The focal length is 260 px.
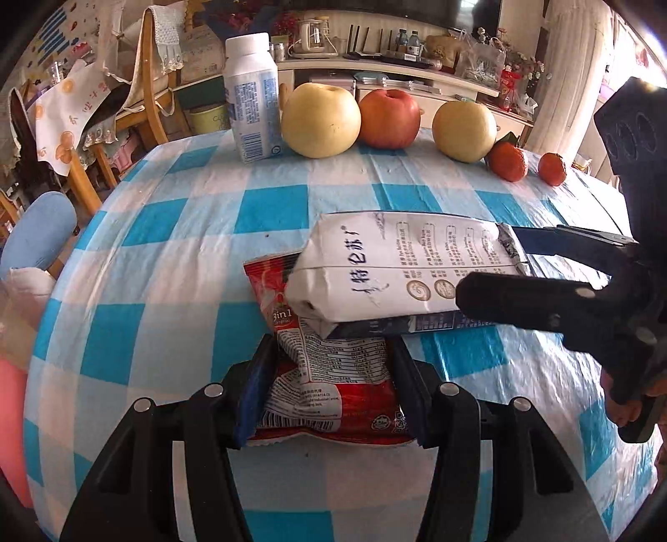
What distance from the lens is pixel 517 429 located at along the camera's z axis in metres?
0.051

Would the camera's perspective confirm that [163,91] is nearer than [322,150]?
No

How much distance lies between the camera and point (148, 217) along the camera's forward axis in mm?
186

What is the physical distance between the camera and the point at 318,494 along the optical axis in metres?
0.084

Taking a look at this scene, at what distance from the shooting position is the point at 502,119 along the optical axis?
1.081m

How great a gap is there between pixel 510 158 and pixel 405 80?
1.207 m

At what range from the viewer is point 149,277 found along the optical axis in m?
0.148

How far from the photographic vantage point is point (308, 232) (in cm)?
17.7

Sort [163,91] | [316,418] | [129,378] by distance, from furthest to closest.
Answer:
1. [163,91]
2. [129,378]
3. [316,418]

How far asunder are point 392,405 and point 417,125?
0.269m

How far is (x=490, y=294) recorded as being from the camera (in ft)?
0.254

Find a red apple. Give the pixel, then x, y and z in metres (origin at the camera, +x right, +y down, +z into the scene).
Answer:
[389,119], at (0.056, -0.160, 0.223)

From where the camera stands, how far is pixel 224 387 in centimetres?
7.4

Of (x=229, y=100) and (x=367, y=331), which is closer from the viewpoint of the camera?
(x=367, y=331)

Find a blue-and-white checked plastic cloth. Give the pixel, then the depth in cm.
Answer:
(267, 217), 18.6 cm

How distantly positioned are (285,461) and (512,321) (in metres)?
0.110

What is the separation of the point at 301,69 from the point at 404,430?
1.357 m

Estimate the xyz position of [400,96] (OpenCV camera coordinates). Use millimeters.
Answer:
(70, -194, 221)

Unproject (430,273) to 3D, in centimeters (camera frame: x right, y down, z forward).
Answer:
(4.3, -0.1, 11.2)

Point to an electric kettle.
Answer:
(313, 40)
